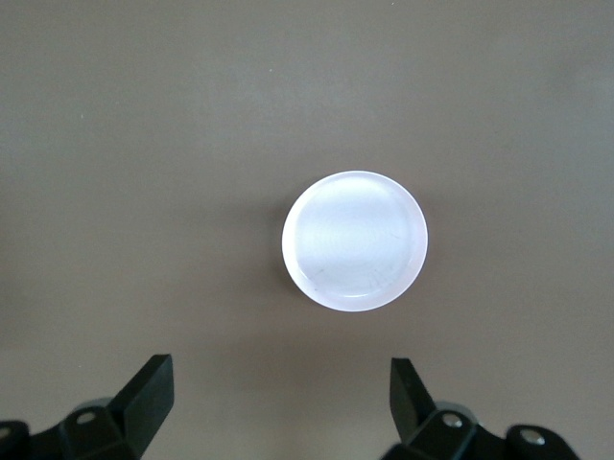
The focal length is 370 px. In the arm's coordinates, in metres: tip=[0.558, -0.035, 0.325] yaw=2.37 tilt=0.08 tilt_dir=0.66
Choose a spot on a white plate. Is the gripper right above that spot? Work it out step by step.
White plate: at (355, 239)
Spot straight below the gripper: (300, 230)
Gap right in the picture ≈ 0.071 m
Gap up in the picture ≈ -0.014 m
Picture right, in the arm's axes = (cos(yaw), sin(yaw)) = (cos(2.37), sin(2.37)) = (-0.717, 0.697)
Picture up, in the arm's axes = (-sin(yaw), cos(yaw)) = (-0.697, -0.717)
Move = gap right * picture right + gap up * picture up = 0.071 * (-0.717, 0.697) + (-0.014) * (-0.697, -0.717) = (-0.041, 0.060) m
Goal = tip + move = (0.558, -0.035) + (-0.041, 0.060) = (0.517, 0.025) m
Length of the move = sqrt((-0.041)^2 + 0.060^2) = 0.073 m
Lined up (within 0.02 m)? 0.073 >= 0.02, so no
